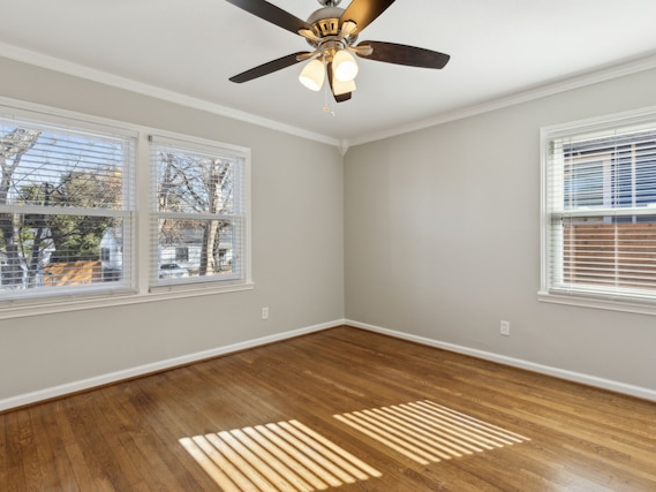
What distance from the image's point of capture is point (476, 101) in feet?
10.6

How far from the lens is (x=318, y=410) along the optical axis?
243 centimetres

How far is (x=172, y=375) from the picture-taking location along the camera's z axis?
3.09m

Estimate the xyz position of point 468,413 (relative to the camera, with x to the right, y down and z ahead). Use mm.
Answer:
(957, 1135, 2341)

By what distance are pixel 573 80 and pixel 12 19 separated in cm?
387

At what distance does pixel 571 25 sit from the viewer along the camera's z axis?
2.06 meters

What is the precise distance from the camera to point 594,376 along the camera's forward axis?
2676mm

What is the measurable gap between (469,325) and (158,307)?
294 cm

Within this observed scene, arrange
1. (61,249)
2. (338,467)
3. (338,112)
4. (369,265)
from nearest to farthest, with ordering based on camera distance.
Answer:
(338,467)
(61,249)
(338,112)
(369,265)

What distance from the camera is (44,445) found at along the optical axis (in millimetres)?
2084

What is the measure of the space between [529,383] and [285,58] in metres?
2.97

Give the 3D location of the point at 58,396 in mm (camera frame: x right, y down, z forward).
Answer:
(-1975, 1108, 2656)

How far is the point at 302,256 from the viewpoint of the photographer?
14.0 feet

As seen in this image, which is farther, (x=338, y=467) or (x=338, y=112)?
(x=338, y=112)

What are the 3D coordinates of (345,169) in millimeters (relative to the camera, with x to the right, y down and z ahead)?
(237, -1020, 4689)

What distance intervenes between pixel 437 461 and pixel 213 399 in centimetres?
162

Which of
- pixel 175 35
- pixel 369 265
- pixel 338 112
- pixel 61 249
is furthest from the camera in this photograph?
pixel 369 265

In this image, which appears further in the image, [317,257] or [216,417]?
[317,257]

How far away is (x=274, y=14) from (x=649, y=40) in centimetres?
242

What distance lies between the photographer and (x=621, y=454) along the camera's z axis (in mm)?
1848

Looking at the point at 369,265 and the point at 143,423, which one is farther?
the point at 369,265

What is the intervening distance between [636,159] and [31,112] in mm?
4369

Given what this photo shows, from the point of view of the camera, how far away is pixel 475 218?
3.38 metres
